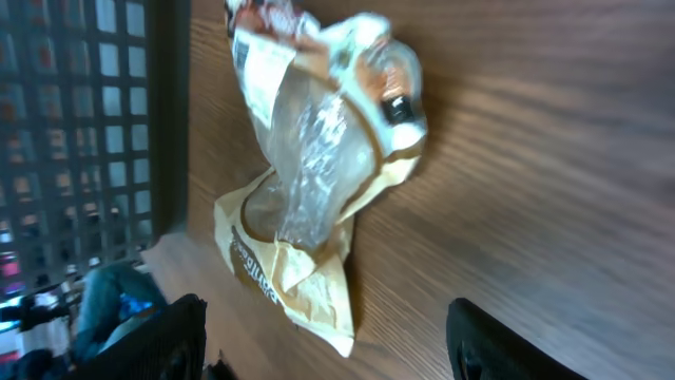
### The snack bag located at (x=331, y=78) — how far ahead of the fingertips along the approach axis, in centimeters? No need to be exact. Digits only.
8

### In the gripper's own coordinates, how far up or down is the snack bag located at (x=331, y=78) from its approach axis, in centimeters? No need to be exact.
up by 5

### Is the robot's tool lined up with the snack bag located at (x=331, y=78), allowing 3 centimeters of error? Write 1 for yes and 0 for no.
0

